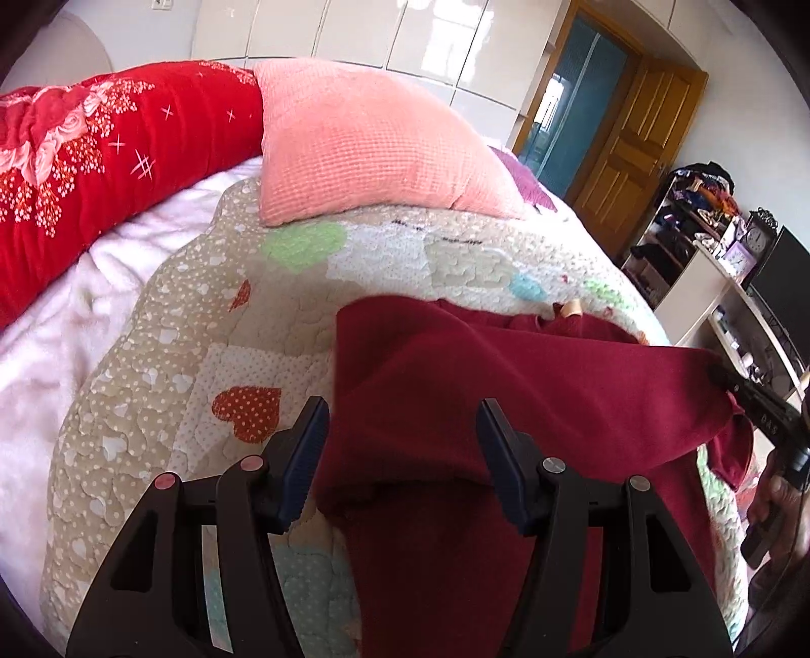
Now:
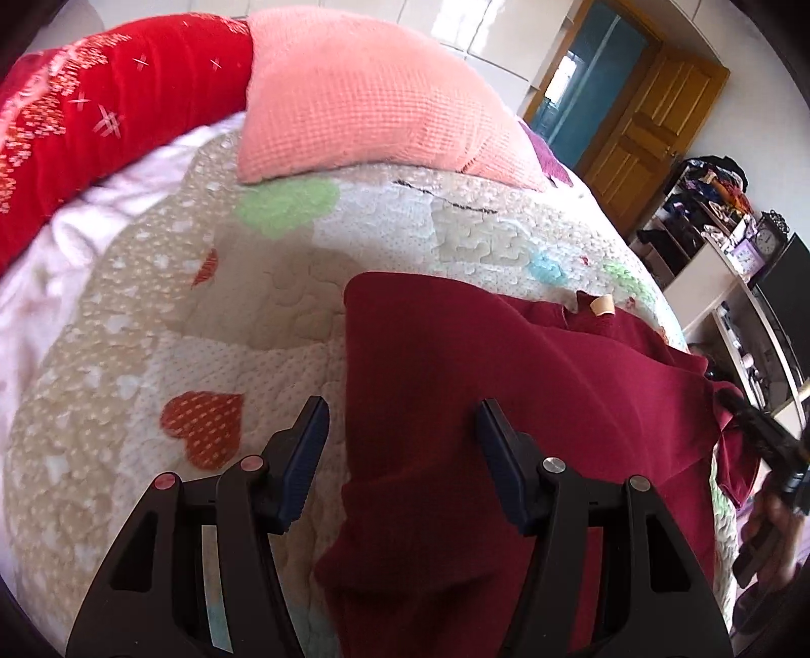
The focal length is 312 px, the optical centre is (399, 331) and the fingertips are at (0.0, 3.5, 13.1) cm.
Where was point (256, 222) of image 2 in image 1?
[280, 259]
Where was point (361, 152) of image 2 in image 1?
[363, 197]
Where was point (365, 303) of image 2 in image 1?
[355, 324]
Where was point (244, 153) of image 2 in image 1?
[266, 200]
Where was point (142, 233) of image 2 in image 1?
[182, 265]
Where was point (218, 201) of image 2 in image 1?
[246, 240]
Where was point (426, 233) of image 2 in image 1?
[420, 264]
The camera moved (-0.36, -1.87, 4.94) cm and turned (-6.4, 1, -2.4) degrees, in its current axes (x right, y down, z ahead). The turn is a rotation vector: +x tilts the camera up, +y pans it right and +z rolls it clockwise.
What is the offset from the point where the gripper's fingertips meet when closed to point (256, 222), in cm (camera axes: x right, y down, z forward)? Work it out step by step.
Same point in image 1: (280, 259)
Lens distortion: too large to triangulate
Depth ~ 20.7 cm
Right of the camera ~ -10.8 cm
Down from the camera ~ -8.2 cm
From the fingertips = (right, down, depth) - fingertips = (-10.8, -8.2, 20.7) - (0.0, 3.5, 13.1) = (-10.8, -11.7, 7.6) cm
Would the fingertips close on that exact spot? no
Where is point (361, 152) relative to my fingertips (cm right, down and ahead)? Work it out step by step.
Same point in image 1: (363, 197)
Lens distortion: too large to triangulate
Depth ~ 27.6 cm
Right of the camera ~ -3.8 cm
Down from the camera ~ -18.1 cm
From the fingertips = (right, down, depth) - fingertips = (-3.8, -18.1, 27.6) - (0.0, 3.5, 13.1) = (-3.8, -21.6, 14.5) cm
Would the fingertips close on that exact spot? no
